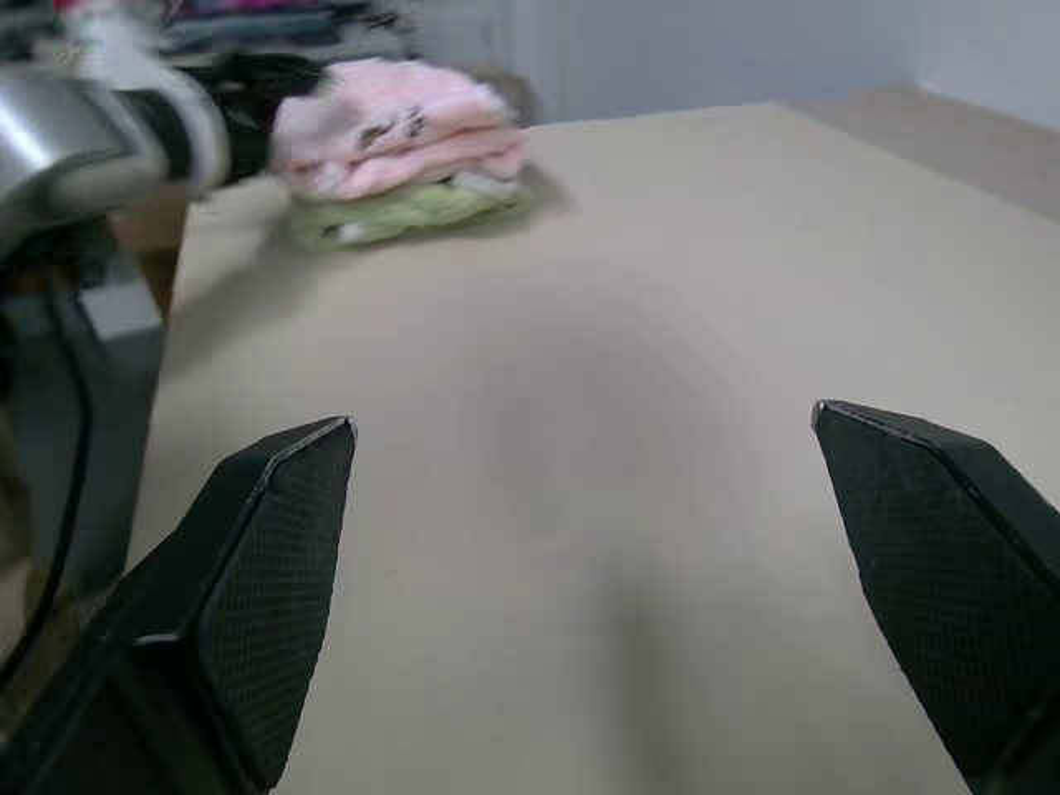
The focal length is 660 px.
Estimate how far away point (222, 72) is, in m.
0.38
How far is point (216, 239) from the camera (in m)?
0.47
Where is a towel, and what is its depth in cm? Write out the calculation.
Position in the image: (469, 199)
Edges: (290, 228), (527, 191)
Size in pixels = sqrt((527 - 290)^2 + (228 - 191)^2) = 240 px
Actual size ≈ 17.4 cm
Distance from the camera = focal length * actual size / size in pixels = 660 * 17.4 / 240 = 47.8 cm
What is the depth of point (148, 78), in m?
0.34
